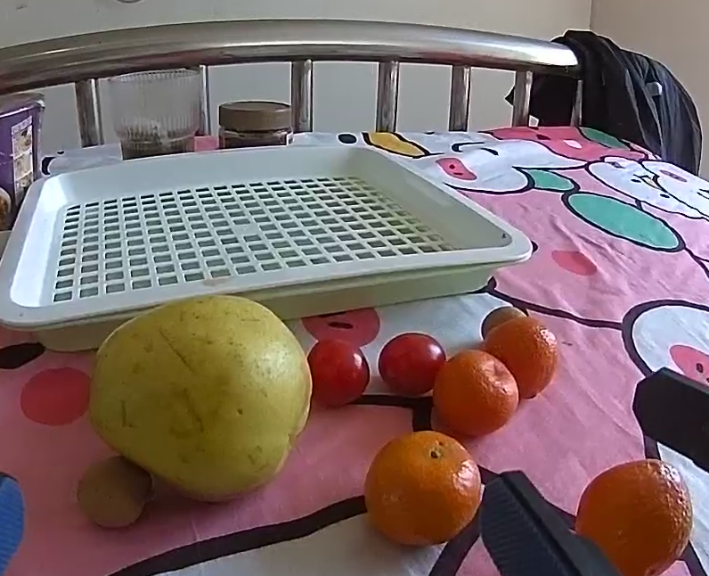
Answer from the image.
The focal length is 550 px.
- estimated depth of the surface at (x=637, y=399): 13.1 centimeters
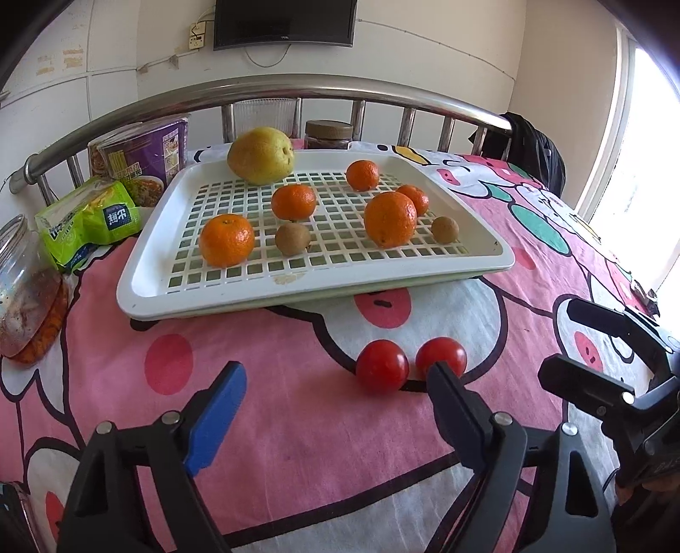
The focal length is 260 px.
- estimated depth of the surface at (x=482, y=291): 20.8 centimeters
